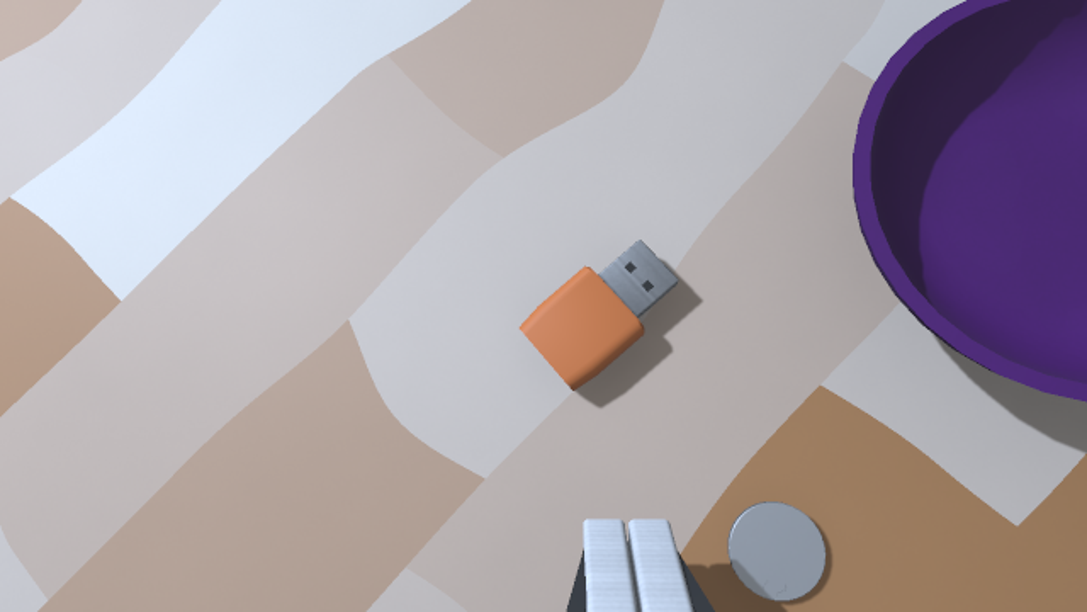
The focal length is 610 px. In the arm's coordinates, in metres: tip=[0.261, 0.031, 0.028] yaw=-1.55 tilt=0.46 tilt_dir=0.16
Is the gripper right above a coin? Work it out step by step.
Coin: pixel (777, 551)
Going straight down, the gripper lands at: (624, 529)
Offset right in the picture ≈ 0.029 m
Offset up in the picture ≈ -0.003 m
Picture right, in the arm's axes = (cos(yaw), sin(yaw)) = (cos(-1.55), sin(-1.55)) = (0.021, -1.000)
Picture up, in the arm's axes = (-sin(yaw), cos(yaw)) = (1.000, 0.021)
Move = offset right * picture right + offset up * picture up = 0.029 * (0.021, -1.000) + (-0.003) * (1.000, 0.021) = (-0.002, -0.029) m
Target = tip + move = (0.261, 0.031) + (-0.002, -0.029) = (0.259, 0.002) m
Length of the move = sqrt((-0.002)^2 + (-0.029)^2) = 0.029 m
Lined up (within 0.02 m)? 0.029 >= 0.02, so no
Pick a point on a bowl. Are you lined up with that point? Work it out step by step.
Bowl: pixel (985, 186)
Going straight down, the gripper lands at: (624, 529)
Offset right in the picture ≈ 0.074 m
Offset up in the picture ≈ 0.069 m
Picture right, in the arm's axes = (cos(yaw), sin(yaw)) = (cos(-1.55), sin(-1.55)) = (0.021, -1.000)
Picture up, in the arm's axes = (-sin(yaw), cos(yaw)) = (1.000, 0.021)
Move = offset right * picture right + offset up * picture up = 0.074 * (0.021, -1.000) + 0.069 * (1.000, 0.021) = (0.071, -0.073) m
Target = tip + move = (0.261, 0.031) + (0.071, -0.073) = (0.332, -0.042) m
Length of the move = sqrt(0.071^2 + (-0.073)^2) = 0.102 m
Lined up (within 0.02 m)? 0.102 >= 0.02, so no
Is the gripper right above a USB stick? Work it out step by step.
USB stick: pixel (598, 313)
Going straight down, the gripper lands at: (624, 529)
Offset right in the picture ≈ -0.004 m
Offset up in the picture ≈ 0.043 m
Picture right, in the arm's axes = (cos(yaw), sin(yaw)) = (cos(-1.55), sin(-1.55)) = (0.021, -1.000)
Picture up, in the arm's axes = (-sin(yaw), cos(yaw)) = (1.000, 0.021)
Move = offset right * picture right + offset up * picture up = -0.004 * (0.021, -1.000) + 0.043 * (1.000, 0.021) = (0.043, 0.005) m
Target = tip + move = (0.261, 0.031) + (0.043, 0.005) = (0.304, 0.036) m
Length of the move = sqrt(0.043^2 + 0.005^2) = 0.043 m
Lined up (within 0.02 m)? 0.043 >= 0.02, so no
